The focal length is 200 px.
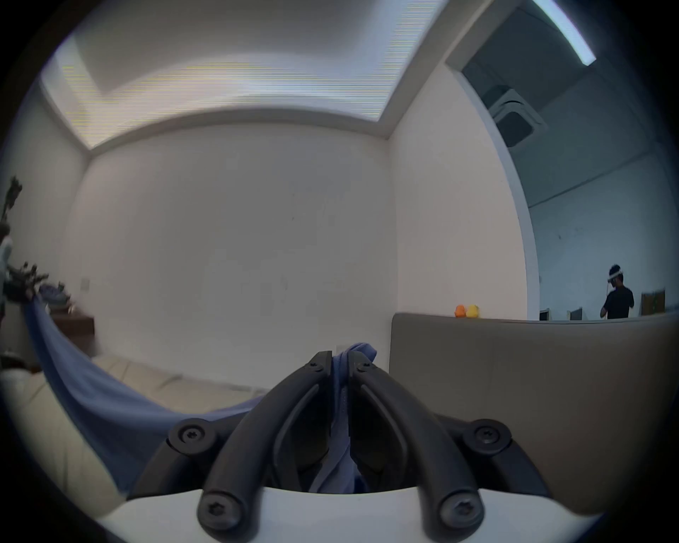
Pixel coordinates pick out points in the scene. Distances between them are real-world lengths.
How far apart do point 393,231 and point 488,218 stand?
28.89 inches

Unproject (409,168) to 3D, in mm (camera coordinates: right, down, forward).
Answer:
(441, -649, 1104)

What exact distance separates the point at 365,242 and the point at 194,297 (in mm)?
1082

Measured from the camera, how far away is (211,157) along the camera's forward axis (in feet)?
3.54

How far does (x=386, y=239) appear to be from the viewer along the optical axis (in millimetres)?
1253

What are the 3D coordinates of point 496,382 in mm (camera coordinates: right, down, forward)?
(447, 315, 399)

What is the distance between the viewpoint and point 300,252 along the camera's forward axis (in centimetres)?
113.1

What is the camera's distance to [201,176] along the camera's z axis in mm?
1049

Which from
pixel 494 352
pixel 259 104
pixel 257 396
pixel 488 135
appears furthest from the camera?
pixel 259 104

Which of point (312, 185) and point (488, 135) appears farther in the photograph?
point (312, 185)

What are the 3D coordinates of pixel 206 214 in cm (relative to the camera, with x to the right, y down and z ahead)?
(-81.6, -35.3, 103.4)

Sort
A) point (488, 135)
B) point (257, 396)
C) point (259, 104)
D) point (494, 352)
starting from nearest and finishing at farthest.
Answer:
point (494, 352) < point (488, 135) < point (257, 396) < point (259, 104)

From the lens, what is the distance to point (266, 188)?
1140 millimetres

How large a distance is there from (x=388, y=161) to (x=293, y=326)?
134.1 centimetres

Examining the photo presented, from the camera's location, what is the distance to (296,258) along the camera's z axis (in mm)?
1123

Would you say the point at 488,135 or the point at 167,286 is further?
the point at 167,286

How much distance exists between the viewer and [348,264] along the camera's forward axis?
1.18m

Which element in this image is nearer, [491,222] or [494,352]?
[494,352]

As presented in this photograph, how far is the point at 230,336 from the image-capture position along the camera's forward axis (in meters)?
0.98

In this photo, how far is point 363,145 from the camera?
4.417ft

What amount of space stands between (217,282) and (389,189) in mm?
1269

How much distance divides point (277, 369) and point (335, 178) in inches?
48.67

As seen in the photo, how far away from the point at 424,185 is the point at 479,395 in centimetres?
98.2
